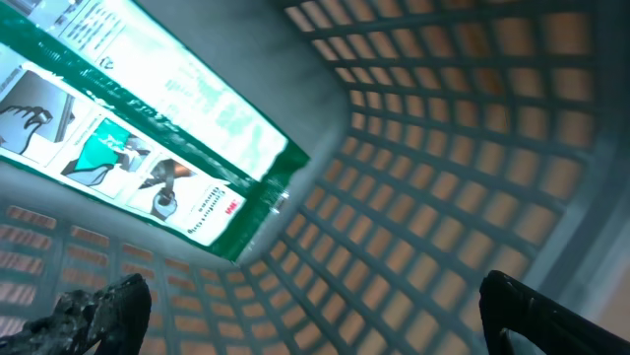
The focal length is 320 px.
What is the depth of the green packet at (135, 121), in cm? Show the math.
True size ≈ 13.3 cm
Endpoints: (101, 200), (173, 37)
Size in the image = √((173 - 101)² + (200 - 37)²) = 178 px
Depth = focal length · true size / size in the image = 320 · 13.3 / 178 = 23.9 cm
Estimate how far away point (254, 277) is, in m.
0.32
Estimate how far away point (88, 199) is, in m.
0.23
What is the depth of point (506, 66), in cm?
17.9
